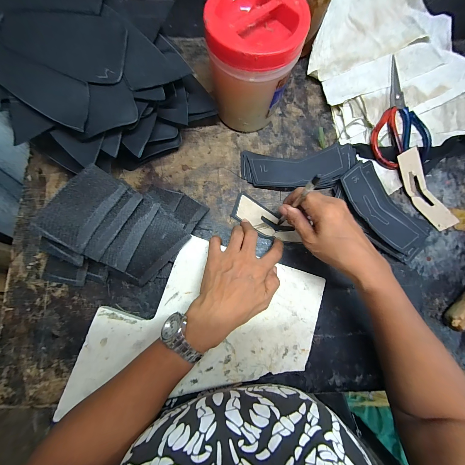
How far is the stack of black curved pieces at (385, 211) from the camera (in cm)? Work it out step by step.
Edge pixels: (345, 173), (416, 254)
Actual span ≈ 17.3 cm
Apparent span = √((416 − 345)² + (254 − 173)²) = 108 px
Focal length ≈ 210 px
Distance = focal length × actual span ÷ apparent span = 210 × 17.3 ÷ 108 = 33.6 cm
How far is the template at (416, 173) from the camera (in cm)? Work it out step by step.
Edge pixels: (401, 152), (446, 229)
Actual span ≈ 14.9 cm
Apparent span = √((446 − 401)² + (229 − 152)²) = 89 px
Distance = focal length × actual span ÷ apparent span = 210 × 14.9 ÷ 89 = 35.2 cm
